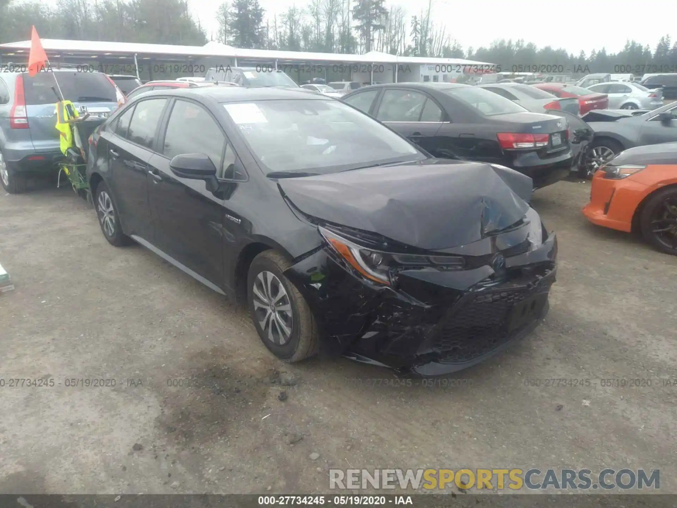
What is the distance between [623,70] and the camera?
58.8m

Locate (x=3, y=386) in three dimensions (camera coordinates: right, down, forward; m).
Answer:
(-2.05, 0.81, 3.06)

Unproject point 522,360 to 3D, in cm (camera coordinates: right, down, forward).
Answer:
(118, 68, 321)

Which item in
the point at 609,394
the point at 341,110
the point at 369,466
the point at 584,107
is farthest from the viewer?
the point at 584,107

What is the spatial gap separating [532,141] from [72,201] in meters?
6.26

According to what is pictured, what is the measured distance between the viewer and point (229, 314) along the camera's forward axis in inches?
153

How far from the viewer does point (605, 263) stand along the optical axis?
4734 millimetres

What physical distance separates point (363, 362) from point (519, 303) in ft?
3.05

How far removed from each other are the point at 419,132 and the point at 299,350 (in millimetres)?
4056

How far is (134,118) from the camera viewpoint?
461 cm

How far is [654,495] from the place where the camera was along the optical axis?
2.23 meters

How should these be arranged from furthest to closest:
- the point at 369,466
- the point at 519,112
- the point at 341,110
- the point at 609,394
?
the point at 519,112
the point at 341,110
the point at 609,394
the point at 369,466

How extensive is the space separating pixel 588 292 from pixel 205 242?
3.08 meters

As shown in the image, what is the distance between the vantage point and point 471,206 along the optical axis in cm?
281

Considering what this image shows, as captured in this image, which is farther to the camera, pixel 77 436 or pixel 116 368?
pixel 116 368

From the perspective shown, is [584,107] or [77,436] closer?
[77,436]

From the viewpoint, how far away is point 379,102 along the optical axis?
6.87 meters

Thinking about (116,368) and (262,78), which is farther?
(262,78)

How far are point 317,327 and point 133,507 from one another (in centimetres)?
125

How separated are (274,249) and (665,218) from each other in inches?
159

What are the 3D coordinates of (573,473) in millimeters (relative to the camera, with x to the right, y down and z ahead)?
(1101, 1028, 2350)

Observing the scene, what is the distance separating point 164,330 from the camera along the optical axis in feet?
12.1

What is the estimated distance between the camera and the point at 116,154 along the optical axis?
464 centimetres
